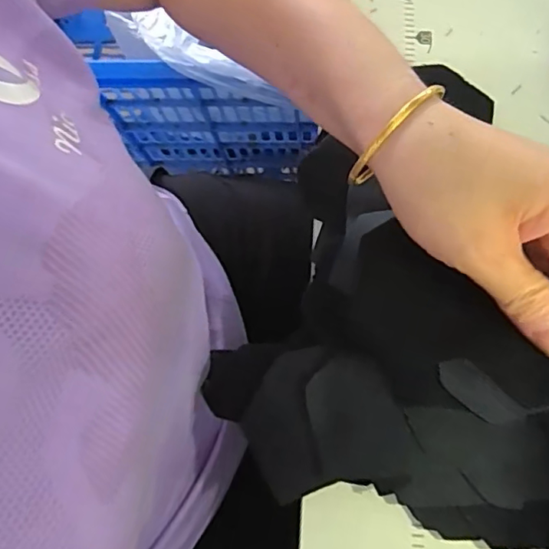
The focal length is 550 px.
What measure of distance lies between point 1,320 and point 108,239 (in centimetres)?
4.0

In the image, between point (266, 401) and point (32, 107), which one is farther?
point (266, 401)

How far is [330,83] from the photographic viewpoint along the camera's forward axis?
223 millimetres

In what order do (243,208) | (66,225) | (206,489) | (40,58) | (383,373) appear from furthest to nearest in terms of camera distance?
(243,208) > (206,489) > (383,373) > (40,58) > (66,225)

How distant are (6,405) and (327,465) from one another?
18.0cm

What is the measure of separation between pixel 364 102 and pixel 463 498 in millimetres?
213

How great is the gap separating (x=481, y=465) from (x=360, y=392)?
72 mm

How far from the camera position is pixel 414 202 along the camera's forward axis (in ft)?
0.68

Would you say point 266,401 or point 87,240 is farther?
point 266,401

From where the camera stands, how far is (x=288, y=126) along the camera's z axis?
2.302ft

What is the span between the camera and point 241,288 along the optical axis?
0.46 m

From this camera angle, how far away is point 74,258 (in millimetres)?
192

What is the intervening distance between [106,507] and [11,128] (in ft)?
0.43

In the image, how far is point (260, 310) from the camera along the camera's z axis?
0.46 m

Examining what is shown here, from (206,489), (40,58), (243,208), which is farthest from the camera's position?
(243,208)

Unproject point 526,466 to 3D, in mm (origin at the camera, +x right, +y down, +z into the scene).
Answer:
(132, 98, 288)

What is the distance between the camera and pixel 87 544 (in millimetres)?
198

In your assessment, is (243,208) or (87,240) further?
(243,208)

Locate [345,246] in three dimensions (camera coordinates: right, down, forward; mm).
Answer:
(45, -19, 335)

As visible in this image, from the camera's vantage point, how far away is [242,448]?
43.6 centimetres

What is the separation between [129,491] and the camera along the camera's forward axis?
8.68 inches

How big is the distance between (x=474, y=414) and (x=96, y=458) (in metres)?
0.18

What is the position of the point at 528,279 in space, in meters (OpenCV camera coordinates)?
(0.100, 0.001, 0.208)
